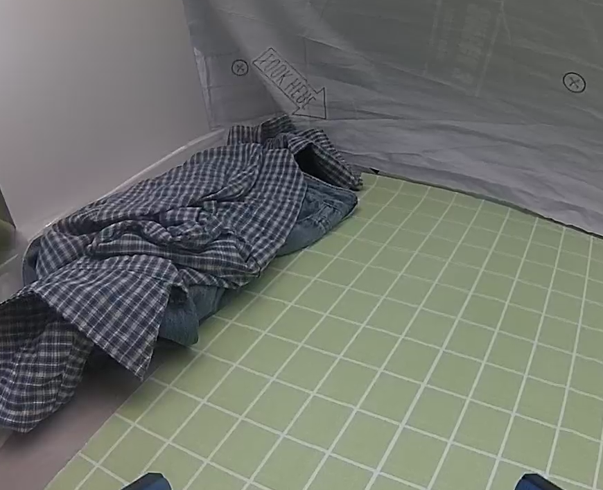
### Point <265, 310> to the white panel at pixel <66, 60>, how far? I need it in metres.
approximately 0.443 meters

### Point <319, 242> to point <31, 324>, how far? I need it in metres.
approximately 0.330 meters

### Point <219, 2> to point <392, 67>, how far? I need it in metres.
approximately 0.286 meters

